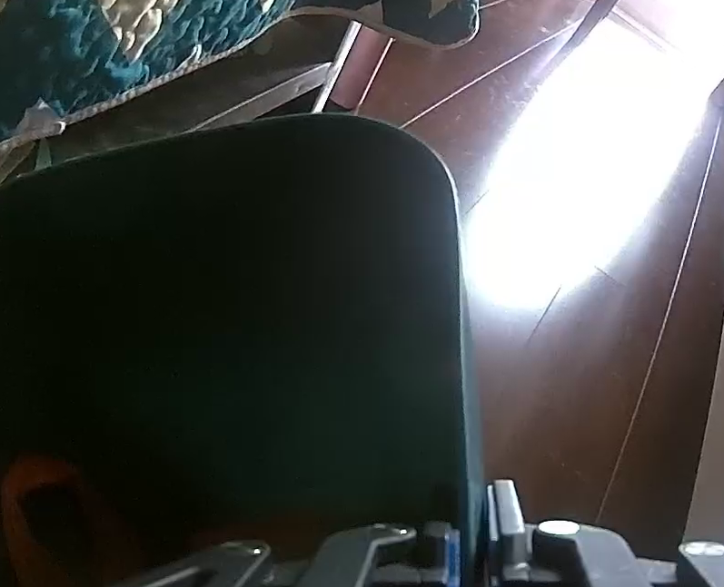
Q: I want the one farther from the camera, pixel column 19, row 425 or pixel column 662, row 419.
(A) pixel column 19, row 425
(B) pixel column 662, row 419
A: B
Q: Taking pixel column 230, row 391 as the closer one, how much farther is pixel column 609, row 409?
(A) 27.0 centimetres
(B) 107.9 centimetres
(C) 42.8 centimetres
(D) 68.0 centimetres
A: C
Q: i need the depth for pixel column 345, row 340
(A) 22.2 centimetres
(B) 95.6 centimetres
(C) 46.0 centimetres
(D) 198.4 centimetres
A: A
